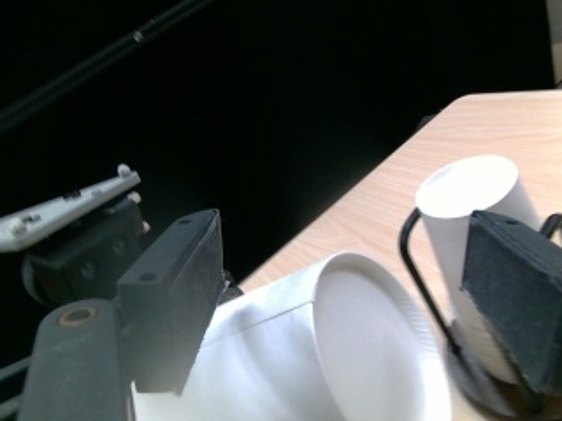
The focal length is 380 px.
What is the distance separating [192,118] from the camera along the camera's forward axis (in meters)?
0.888

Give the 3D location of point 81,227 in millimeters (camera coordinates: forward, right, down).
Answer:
(187, -94, 8)

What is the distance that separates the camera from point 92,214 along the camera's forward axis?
193 millimetres

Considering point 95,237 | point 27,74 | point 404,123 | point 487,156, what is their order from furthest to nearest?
point 404,123 → point 27,74 → point 487,156 → point 95,237

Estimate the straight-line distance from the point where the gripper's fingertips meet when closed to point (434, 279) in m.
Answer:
0.288

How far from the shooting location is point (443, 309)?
32.9 cm

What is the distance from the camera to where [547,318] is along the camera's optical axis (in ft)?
0.210

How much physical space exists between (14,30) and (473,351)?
3.070 feet

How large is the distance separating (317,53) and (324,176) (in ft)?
1.012

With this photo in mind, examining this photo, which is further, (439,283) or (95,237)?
(439,283)

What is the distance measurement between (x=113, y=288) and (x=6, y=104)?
2.593 feet

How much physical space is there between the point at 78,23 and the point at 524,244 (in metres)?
0.939

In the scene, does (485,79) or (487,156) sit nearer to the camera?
(487,156)

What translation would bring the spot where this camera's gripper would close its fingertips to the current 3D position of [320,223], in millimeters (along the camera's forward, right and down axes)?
(457, 43, 13)

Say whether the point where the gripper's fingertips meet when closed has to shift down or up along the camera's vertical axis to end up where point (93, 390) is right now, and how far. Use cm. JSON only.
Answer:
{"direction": "down", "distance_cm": 1.7}

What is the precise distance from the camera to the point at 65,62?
807 mm

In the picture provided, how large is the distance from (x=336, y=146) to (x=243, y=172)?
258 mm

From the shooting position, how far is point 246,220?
96.6cm

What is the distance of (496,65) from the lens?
1121 millimetres

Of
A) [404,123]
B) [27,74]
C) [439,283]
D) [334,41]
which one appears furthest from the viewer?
[404,123]

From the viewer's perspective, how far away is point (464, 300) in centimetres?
22.1

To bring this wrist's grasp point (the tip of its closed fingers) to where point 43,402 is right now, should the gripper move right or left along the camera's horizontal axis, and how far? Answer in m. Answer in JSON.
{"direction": "left", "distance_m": 0.047}

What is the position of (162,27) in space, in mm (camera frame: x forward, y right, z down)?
(840, -253, -396)

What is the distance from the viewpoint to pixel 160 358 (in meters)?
0.070

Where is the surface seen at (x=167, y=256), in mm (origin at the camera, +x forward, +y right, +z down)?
(77, -22, 9)

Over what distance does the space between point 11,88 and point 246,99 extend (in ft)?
1.530

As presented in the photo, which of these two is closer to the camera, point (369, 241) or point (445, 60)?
point (369, 241)
